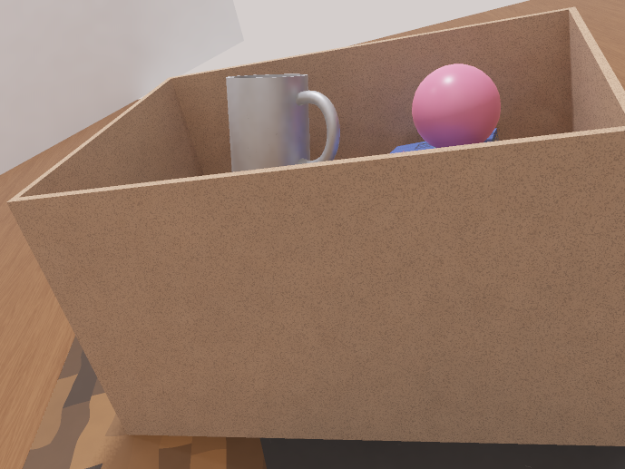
Depth to the ball at pixel [456, 106], please.

The picture puts the ball at pixel [456, 106] at a depth of 44.6 cm.

Find which of the surface at [483, 222] and the mug at pixel [276, 122] lies farther from the camera.

Between the surface at [483, 222] and the mug at pixel [276, 122], the object deeper in the scene is the mug at pixel [276, 122].

What's the as-the-crow-flies distance from the ball at pixel [456, 106] to the mug at pixel [276, 122]?

The real-world distance between the ball at pixel [456, 106] and the mug at pixel [276, 122] is approximately 13.6 cm.

From the camera, how far is the surface at [356, 219]?

From where the picture was taken, the surface at [356, 219] is about 35.8 cm away.

